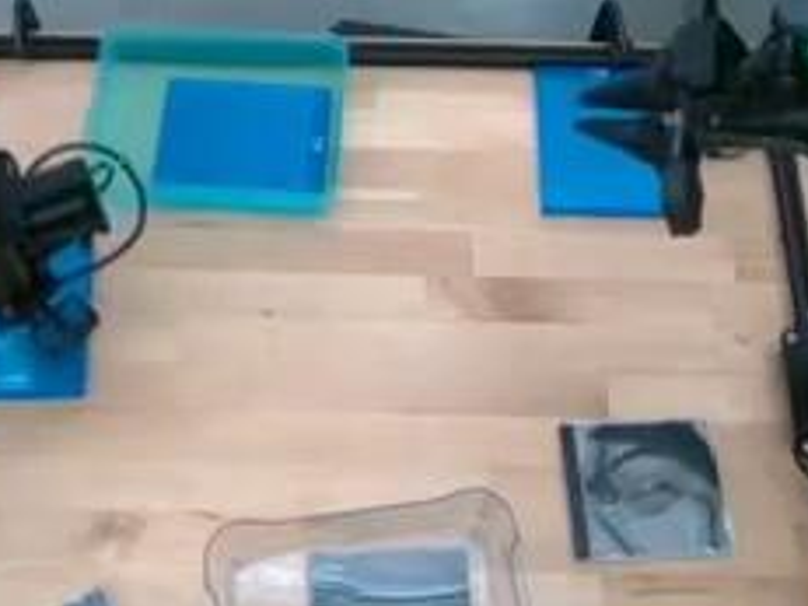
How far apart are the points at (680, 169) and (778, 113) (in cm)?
7.7
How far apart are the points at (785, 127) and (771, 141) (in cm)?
1.6
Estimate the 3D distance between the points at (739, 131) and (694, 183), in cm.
5.5
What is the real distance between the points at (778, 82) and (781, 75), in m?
0.007
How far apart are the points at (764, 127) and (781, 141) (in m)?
0.017
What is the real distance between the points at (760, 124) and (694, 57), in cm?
7.4
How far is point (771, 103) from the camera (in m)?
0.759
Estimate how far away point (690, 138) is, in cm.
79.7
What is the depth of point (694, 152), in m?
0.791
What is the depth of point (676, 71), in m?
0.744
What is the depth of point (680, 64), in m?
0.744
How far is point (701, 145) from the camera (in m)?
0.800
